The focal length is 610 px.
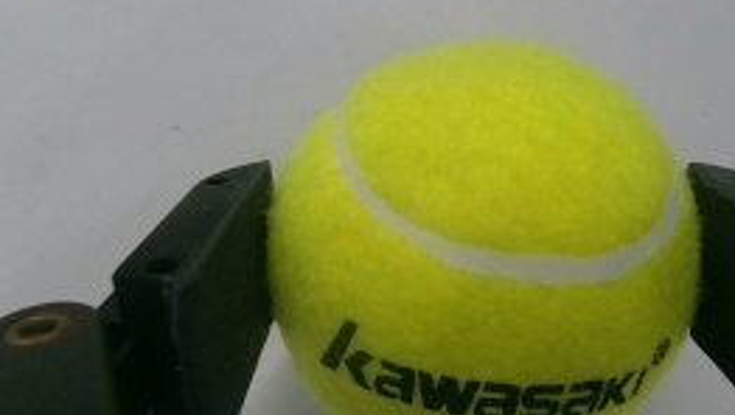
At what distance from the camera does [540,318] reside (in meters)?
0.077

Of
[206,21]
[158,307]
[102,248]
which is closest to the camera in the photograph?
[158,307]

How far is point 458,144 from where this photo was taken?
0.289 ft

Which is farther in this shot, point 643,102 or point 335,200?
point 643,102

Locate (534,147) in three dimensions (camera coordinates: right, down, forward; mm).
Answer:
(24, -9, 86)

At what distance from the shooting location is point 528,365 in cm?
7.8

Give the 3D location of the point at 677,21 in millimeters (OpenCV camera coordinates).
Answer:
(92, -56, 176)

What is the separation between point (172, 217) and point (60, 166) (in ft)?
0.278

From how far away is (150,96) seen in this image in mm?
170

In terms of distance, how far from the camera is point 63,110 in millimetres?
169

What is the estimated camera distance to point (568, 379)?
78 millimetres

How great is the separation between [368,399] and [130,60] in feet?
0.412

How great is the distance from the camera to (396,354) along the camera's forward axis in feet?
0.269

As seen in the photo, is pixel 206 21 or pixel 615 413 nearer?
pixel 615 413

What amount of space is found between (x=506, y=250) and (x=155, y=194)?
0.357 feet

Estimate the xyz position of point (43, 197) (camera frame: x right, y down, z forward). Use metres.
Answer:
(-0.080, -0.002, 0.161)

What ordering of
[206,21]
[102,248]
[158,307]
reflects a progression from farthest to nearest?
[206,21] > [102,248] > [158,307]

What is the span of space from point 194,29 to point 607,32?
0.116 m

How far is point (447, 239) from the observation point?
8.0cm

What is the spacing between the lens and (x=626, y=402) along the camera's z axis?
3.34 inches

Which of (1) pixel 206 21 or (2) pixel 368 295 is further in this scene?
(1) pixel 206 21
